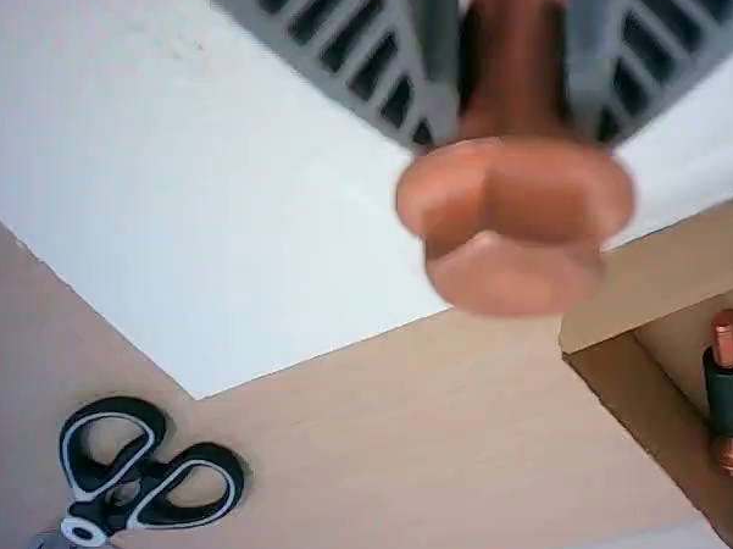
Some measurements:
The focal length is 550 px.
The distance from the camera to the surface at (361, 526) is 303 millimeters.
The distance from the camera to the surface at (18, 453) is 298 millimeters.
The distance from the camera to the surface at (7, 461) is 300 millimeters.
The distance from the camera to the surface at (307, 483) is 300 millimeters.
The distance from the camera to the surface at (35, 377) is 286 millimeters.
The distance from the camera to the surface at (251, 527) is 306 millimeters.
